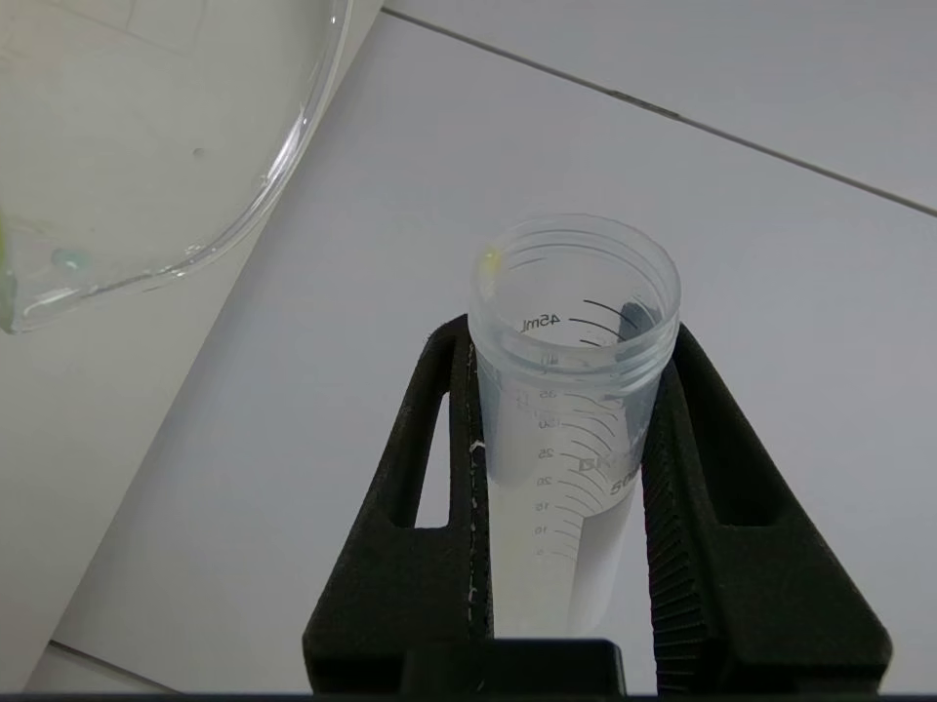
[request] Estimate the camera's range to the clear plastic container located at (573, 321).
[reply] 0.176 meters
